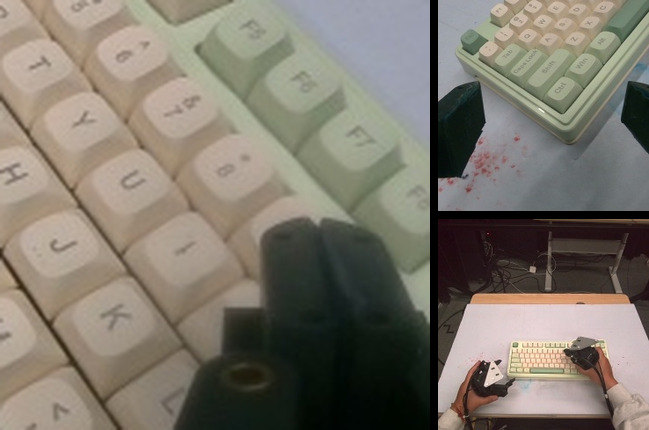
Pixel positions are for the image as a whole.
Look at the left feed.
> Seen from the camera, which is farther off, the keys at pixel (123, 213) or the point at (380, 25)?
point at (380, 25)
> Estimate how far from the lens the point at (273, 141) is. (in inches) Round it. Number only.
6
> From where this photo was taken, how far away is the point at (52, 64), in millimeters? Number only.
150
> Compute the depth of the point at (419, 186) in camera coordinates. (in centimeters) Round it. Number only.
13
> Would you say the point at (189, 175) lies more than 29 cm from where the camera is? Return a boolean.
false
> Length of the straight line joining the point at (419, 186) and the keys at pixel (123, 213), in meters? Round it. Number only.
0.06
